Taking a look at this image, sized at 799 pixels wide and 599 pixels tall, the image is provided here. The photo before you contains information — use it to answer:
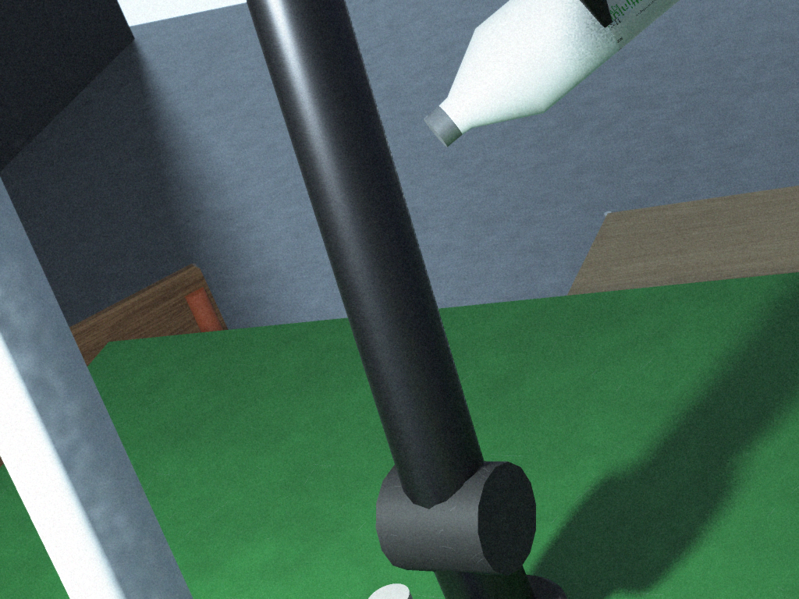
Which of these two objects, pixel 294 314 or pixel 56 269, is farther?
pixel 56 269

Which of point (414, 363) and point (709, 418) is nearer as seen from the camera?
point (414, 363)

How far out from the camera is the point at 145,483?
1828 millimetres

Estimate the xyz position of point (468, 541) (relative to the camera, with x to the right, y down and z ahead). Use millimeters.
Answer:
(48, 167, 1304)

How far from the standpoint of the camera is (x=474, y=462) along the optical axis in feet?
4.326

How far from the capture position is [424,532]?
1.322 metres

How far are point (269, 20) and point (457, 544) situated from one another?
38.3 cm

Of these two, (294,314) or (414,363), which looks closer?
(414,363)

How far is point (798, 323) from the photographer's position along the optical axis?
166.3cm

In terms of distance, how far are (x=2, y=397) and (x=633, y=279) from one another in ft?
5.342

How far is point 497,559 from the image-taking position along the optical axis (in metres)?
1.315

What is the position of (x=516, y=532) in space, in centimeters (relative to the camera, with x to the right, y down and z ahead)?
(8.3, 16.5, 133.8)

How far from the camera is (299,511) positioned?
1.686 m

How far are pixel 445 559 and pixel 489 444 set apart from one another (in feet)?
1.155

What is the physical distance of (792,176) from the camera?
397.2cm

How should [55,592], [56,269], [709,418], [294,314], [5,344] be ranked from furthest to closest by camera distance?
[56,269] > [294,314] > [55,592] > [709,418] > [5,344]

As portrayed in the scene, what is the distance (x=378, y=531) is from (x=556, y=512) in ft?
0.808

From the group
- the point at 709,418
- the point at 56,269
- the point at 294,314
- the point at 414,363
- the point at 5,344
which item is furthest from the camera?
the point at 56,269

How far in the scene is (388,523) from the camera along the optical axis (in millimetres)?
1339

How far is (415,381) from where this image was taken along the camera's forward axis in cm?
128.3

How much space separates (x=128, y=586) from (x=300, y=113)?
36.8 centimetres

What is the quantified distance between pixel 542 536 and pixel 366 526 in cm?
17.7

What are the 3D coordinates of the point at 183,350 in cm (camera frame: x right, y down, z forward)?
(-23.3, 5.5, 204.9)
